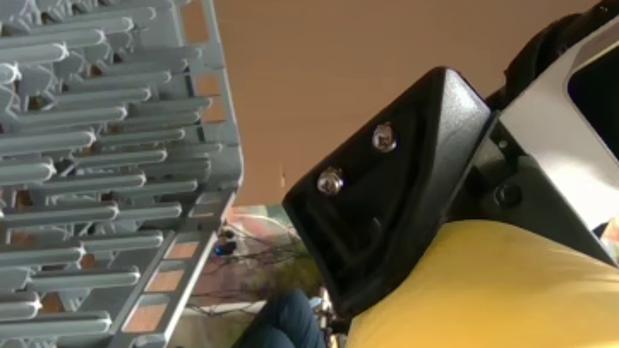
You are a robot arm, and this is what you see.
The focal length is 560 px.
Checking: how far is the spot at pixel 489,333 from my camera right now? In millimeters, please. about 67 millimeters
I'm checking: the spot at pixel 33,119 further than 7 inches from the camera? yes
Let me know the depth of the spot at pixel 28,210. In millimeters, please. about 409 millimeters
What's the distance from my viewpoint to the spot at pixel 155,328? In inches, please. about 18.7 inches
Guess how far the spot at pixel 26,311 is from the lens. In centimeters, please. about 27.7 centimeters
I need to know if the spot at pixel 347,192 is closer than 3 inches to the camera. no
